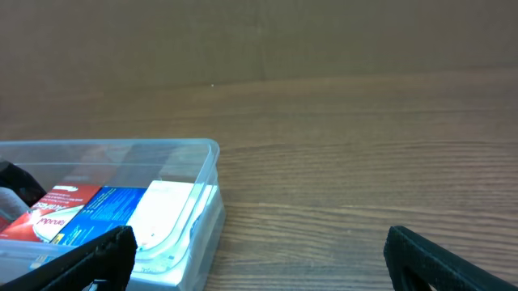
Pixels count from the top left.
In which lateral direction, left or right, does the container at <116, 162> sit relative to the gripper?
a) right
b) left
b
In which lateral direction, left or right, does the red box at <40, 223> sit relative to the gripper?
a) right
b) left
b
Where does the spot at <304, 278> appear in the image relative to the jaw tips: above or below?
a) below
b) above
a
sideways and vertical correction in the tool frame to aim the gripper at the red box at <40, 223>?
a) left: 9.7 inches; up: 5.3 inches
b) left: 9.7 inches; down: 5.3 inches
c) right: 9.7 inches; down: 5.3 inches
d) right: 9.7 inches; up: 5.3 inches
b
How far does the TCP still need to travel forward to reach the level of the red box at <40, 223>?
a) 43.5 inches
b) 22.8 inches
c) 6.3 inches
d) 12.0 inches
c
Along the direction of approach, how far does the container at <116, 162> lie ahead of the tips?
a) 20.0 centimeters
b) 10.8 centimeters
a
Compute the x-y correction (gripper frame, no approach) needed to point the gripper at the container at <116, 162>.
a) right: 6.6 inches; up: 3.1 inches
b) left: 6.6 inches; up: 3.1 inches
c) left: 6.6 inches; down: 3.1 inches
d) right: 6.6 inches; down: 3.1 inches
c
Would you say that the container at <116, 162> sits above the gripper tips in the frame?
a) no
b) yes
b
